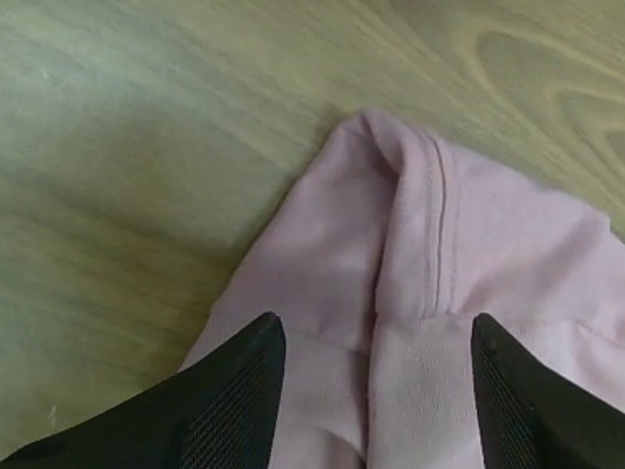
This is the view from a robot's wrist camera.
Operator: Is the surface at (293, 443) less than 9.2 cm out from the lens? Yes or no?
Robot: no
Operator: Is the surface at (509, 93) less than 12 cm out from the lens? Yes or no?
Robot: no
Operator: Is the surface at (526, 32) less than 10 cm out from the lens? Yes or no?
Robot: no
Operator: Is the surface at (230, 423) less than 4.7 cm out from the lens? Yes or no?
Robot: no
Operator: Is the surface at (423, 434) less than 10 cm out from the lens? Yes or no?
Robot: no
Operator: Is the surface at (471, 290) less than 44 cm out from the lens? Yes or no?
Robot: yes
